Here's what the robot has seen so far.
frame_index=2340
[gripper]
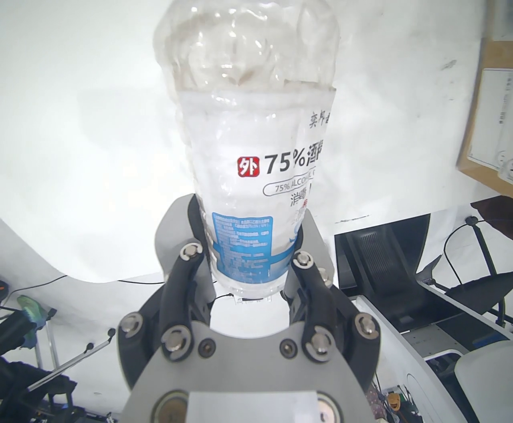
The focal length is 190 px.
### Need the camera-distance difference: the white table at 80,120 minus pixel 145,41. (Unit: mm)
The white table at 80,120 is 23mm farther back.

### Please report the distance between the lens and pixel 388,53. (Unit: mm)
Pixel 388,53 sits about 122mm away.

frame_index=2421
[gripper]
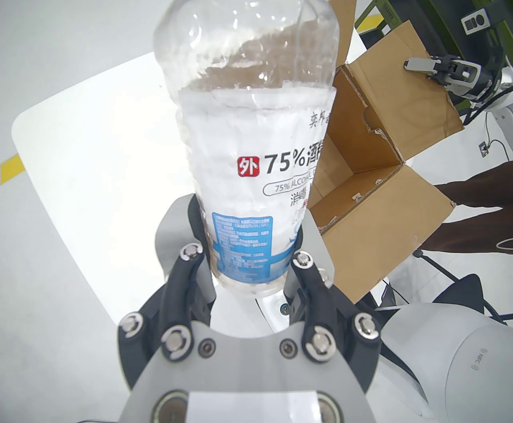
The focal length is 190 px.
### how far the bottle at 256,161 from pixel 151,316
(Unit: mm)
It's about 72mm.

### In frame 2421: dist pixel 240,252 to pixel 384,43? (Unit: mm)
Somewhere around 475mm.

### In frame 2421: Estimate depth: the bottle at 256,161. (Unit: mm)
Close to 69mm.

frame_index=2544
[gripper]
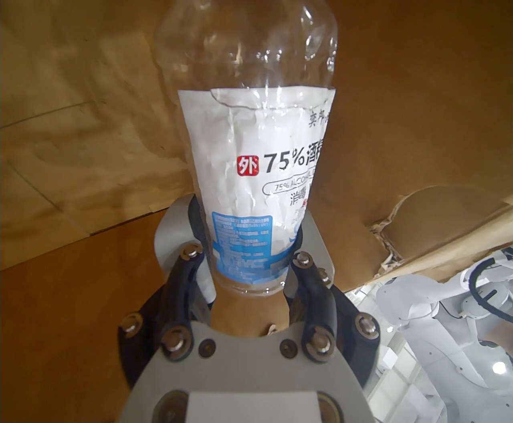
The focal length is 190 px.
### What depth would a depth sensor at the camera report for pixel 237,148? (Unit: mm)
67mm from the camera.

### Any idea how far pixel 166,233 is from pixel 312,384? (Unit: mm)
About 84mm, straight-line.

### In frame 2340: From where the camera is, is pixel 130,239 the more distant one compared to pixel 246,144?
Yep

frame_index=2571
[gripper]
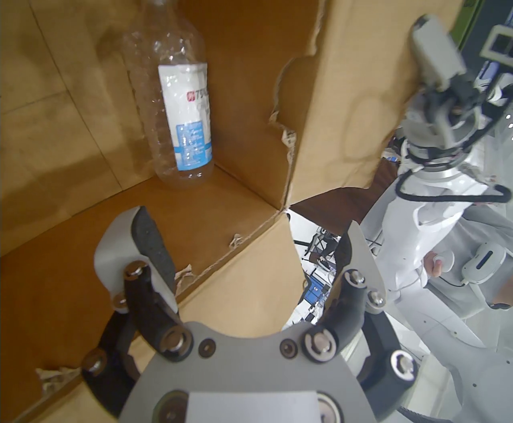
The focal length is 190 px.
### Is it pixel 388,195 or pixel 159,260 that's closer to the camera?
Pixel 159,260 is closest.

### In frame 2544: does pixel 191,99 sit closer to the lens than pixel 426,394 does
Yep

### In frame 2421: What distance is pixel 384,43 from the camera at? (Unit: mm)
321mm or so.

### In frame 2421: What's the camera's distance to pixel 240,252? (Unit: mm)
Close to 94mm.

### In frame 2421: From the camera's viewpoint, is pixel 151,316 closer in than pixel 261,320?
Yep

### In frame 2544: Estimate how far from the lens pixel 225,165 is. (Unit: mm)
71mm or so.

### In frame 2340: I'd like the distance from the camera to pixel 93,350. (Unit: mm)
Its depth is about 1323mm.

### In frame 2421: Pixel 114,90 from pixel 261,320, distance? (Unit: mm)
approx 677mm

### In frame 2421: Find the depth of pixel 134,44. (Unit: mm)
It's 510mm away.

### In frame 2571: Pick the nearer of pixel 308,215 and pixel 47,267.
It's pixel 47,267.

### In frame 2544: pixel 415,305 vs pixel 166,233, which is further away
Pixel 415,305, it's more distant.

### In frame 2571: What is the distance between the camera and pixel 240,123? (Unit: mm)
It's about 196mm away.

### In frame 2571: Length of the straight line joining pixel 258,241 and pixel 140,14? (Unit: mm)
Roughly 234mm.

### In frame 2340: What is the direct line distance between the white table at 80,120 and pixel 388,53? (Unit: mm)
About 226mm, straight-line.

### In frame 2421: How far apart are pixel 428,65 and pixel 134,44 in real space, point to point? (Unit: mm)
It's about 715mm.

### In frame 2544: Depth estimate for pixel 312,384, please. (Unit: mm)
I'd say 49mm.

